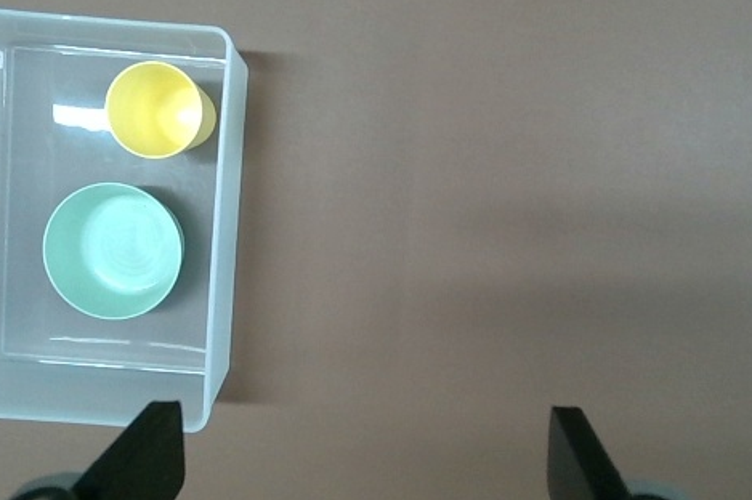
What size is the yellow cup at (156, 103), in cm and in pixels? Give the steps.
Actual size: about 8.9 cm
Edge pixels: (139, 62), (177, 152)
Size in pixels = sqrt((177 - 139)^2 + (152 - 62)^2) = 98 px
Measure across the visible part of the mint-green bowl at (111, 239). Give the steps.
Actual size: about 12.4 cm
Edge pixels: (113, 183), (113, 318)
Size in pixels = 318 - 183 = 135 px
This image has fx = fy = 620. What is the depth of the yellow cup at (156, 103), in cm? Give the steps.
Distance from the camera = focal length * actual size / size in pixels = 620 * 8.9 / 98 = 56.3 cm
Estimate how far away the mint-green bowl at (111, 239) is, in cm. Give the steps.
Distance from the camera = focal length * actual size / size in pixels = 620 * 12.4 / 135 = 56.9 cm
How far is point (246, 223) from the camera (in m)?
0.588
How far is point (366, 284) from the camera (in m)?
0.594
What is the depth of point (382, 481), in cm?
60.9
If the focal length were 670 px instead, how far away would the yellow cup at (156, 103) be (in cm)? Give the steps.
Distance from the camera = focal length * actual size / size in pixels = 670 * 8.9 / 98 = 60.8 cm
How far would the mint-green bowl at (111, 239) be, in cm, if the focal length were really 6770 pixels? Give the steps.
Distance from the camera = focal length * actual size / size in pixels = 6770 * 12.4 / 135 = 621.8 cm
